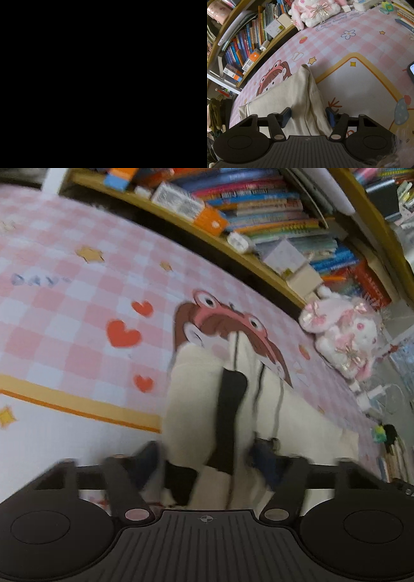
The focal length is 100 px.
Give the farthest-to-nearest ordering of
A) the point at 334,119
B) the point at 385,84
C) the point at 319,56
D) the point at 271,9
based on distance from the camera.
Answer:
the point at 271,9
the point at 319,56
the point at 385,84
the point at 334,119

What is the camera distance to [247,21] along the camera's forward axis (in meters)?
0.310

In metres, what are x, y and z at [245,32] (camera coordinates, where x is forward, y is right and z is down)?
(0.376, -0.323, -0.281)

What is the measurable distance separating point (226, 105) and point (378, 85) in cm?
89.9

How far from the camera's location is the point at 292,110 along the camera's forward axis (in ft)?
0.469

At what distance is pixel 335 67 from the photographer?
191 millimetres

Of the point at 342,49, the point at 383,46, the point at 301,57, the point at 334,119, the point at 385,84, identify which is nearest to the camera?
the point at 334,119

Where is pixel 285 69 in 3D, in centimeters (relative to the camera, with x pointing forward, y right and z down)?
(30.1, -6.8, -5.3)

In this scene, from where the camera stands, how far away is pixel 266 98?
0.640 feet

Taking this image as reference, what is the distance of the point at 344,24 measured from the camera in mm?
237

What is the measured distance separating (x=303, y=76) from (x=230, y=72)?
0.537 metres

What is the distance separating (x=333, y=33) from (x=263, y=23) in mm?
379

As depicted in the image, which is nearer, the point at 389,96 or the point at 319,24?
the point at 389,96

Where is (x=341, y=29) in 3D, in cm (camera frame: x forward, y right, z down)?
(23.4, 10.0, -16.6)

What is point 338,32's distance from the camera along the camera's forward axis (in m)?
0.235

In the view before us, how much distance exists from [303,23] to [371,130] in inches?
15.66

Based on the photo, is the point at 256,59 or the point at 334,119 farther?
the point at 256,59

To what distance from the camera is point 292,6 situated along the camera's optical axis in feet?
0.940

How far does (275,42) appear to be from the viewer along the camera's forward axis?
1.389ft

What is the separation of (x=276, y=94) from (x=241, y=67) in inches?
20.09

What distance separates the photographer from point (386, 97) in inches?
4.28

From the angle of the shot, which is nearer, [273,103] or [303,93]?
[303,93]

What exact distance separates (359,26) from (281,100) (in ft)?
0.896
